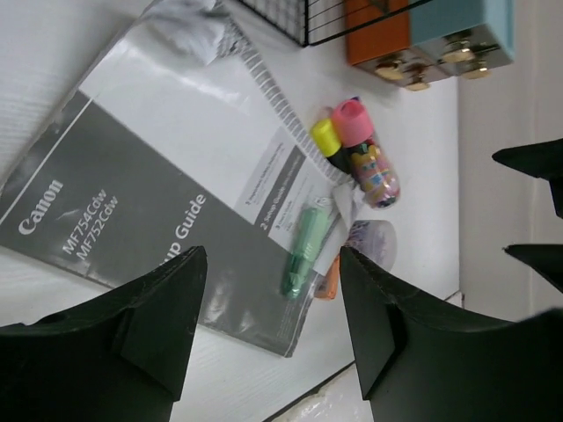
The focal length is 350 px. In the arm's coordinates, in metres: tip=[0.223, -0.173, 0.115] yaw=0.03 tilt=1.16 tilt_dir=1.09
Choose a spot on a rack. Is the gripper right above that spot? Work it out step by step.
Rack: pixel (311, 22)
Going straight down, the gripper lands at: (149, 246)
Offset right in the image ~ 0.172 m
Offset up in the image ~ 0.226 m
Image right, in the arm's axes = (cos(yaw), sin(yaw)) = (cos(0.03), sin(0.03)) = (1.000, 0.030)
Image up, in the arm's axes = (-sin(yaw), cos(yaw)) = (-0.030, 1.000)
Move = offset right * image right + offset up * image up = 0.172 * (1.000, 0.030) + 0.226 * (-0.030, 1.000) = (0.165, 0.231) m
New position = tip + move = (0.223, -0.173) + (0.165, 0.231) = (0.388, 0.058) m
Distance to move = sqrt(0.165**2 + 0.231**2) = 0.284 m
Lined up (within 0.02 m)? 0.284 >= 0.02, so no
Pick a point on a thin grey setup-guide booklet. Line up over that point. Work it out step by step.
Thin grey setup-guide booklet: pixel (171, 154)
Going straight down, the gripper lands at: (149, 246)
Offset right in the image ~ 0.010 m
Offset up in the image ~ 0.060 m
Image right, in the arm's axes = (cos(yaw), sin(yaw)) = (cos(0.03), sin(0.03)) = (1.000, 0.030)
Image up, in the arm's axes = (-sin(yaw), cos(yaw)) = (-0.030, 1.000)
Move = offset right * image right + offset up * image up = 0.010 * (1.000, 0.030) + 0.060 * (-0.030, 1.000) = (0.008, 0.060) m
New position = tip + move = (0.223, -0.173) + (0.008, 0.060) = (0.231, -0.113) m
Distance to move = sqrt(0.008**2 + 0.060**2) = 0.061 m
Lined up to begin with (within 0.02 m)? 0.061 >= 0.02, so no
